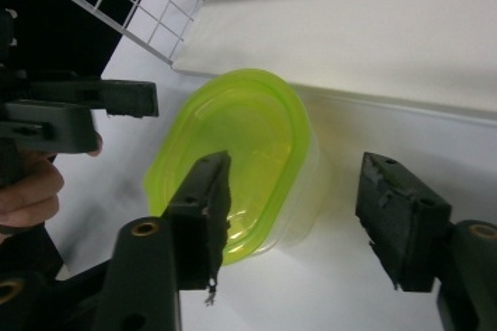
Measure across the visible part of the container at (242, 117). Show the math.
Real size: about 10.2 cm
Edges: (175, 119), (315, 213)
Size in pixels = sqrt((315 - 175)^2 + (213 - 119)^2) = 169 px
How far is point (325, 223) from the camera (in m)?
0.176
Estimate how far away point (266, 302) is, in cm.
18.1
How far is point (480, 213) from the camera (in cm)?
13.4
